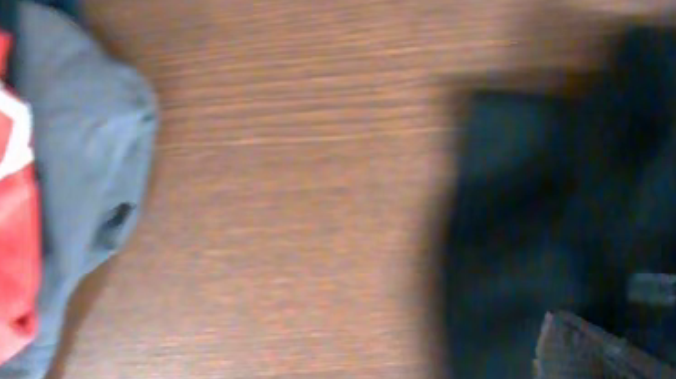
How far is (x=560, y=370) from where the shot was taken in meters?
0.097

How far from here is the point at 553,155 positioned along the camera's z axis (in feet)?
1.051

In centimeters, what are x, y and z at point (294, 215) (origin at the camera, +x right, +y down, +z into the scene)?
(-2.5, 1.4, 32.9)

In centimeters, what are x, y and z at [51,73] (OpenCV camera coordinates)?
(-13.7, -5.5, 26.6)

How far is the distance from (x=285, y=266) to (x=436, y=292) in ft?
0.269

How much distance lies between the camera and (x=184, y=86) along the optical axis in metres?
0.321

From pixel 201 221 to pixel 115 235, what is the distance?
1.94 inches

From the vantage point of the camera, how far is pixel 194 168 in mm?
327

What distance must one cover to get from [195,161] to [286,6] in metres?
0.099

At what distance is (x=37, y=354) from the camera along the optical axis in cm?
29.5

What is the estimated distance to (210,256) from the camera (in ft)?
1.093

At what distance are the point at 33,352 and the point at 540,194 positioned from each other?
0.896 ft

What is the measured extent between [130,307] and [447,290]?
179 millimetres

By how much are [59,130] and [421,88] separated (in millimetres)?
185

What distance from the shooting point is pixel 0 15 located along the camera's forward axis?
256 mm

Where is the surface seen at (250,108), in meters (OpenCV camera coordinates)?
(-0.049, -0.045, 0.322)

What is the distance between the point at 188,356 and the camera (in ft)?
1.120

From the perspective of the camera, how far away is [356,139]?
1.059ft
